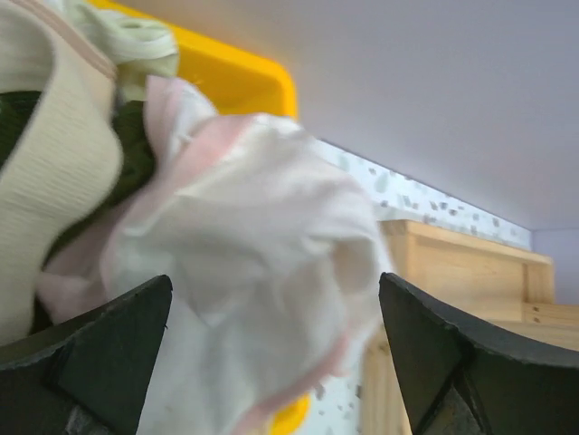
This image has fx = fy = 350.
Give me the depth of the spot at pixel x=195, y=289. Tell me briefly.
Around 5.7 inches.
How far away does the spot at pixel x=19, y=372 sit from the point where this was shot? Tell me briefly.
I'd say 2.6 inches.
The spot at pixel x=540, y=213 and the spot at pixel x=424, y=320: which one is nearer to the camera? Tell me briefly.
The spot at pixel x=424, y=320, by the look of it.
Taking depth into account, what's the distance between the spot at pixel x=19, y=372 and the spot at pixel x=540, y=213? Tell me briefly.
Somewhere around 30.2 inches.
Estimate, in the real 3D scene, the distance from the spot at pixel x=301, y=337 to the spot at pixel x=195, y=289. Tell me briefly.
2.0 inches
